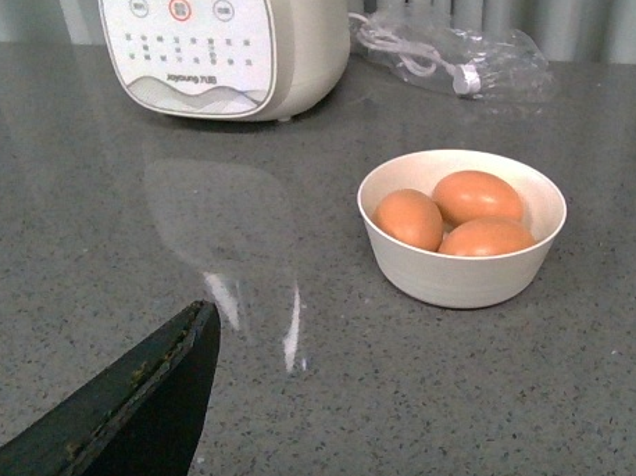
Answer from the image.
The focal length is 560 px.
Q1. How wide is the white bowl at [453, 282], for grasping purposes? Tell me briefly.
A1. Edge to edge, the white bowl at [453, 282] spans 106 mm.

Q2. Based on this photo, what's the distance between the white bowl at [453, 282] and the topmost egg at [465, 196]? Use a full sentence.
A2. The topmost egg at [465, 196] lies at a distance from the white bowl at [453, 282] of about 68 mm.

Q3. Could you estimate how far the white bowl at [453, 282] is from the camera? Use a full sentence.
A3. The range from the camera to the white bowl at [453, 282] is 282 mm.

